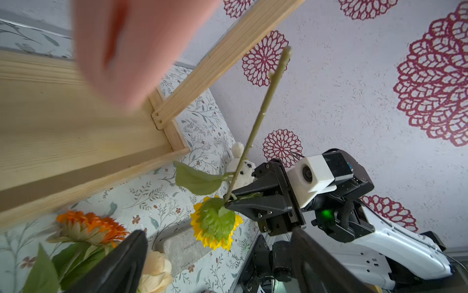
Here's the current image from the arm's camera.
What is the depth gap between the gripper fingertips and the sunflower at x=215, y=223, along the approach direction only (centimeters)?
10.7

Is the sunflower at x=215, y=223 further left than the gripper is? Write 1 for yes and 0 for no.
1

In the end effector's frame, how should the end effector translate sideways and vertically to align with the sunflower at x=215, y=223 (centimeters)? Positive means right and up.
-1.0, -12.1

